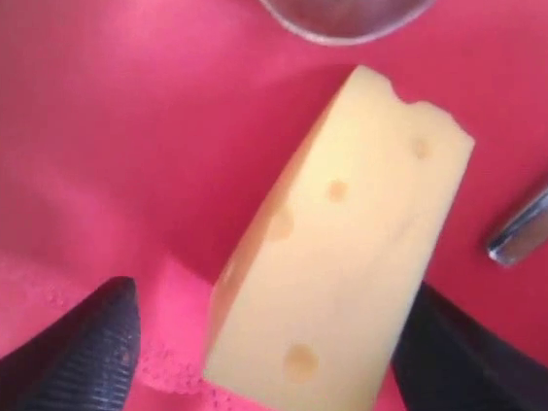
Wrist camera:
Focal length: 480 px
**Question:** Checking: how far is the point at 468,179 from the point at 7,325? [millimetres] No need to be exact. Reply in plain English.
**Answer:** Measured point to point, the point at 468,179 and the point at 7,325 are 135 millimetres apart.

**Question:** Checking: how far is the metal knife @ 531,222 from the point at 458,357? [millimetres] No need to be exact. Reply in plain English.
**Answer:** Measured point to point, the metal knife @ 531,222 and the point at 458,357 are 50 millimetres apart.

**Question:** Checking: how far is the point at 525,81 from the point at 235,168? [millimetres] No need to be exact. Reply in plain English.
**Answer:** Measured point to point, the point at 525,81 and the point at 235,168 are 69 millimetres apart.

**Question:** Checking: how far is the point at 449,7 from the point at 142,372? [millimetres] No need to be exact. Reply in plain English.
**Answer:** Measured point to point, the point at 449,7 and the point at 142,372 are 126 millimetres apart.

